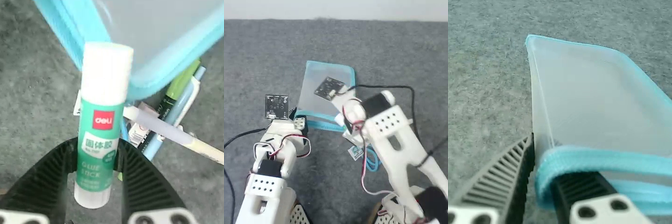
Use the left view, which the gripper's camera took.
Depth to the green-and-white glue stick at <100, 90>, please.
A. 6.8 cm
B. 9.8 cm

B.

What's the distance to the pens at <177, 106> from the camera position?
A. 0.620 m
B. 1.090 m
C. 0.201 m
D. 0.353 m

C.

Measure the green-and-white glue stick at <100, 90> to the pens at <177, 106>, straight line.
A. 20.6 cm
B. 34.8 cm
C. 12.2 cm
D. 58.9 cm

C.

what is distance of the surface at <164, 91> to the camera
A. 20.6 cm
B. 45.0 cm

A.

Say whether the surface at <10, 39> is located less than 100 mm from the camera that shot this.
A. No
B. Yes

A.

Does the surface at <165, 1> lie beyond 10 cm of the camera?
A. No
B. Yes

B.

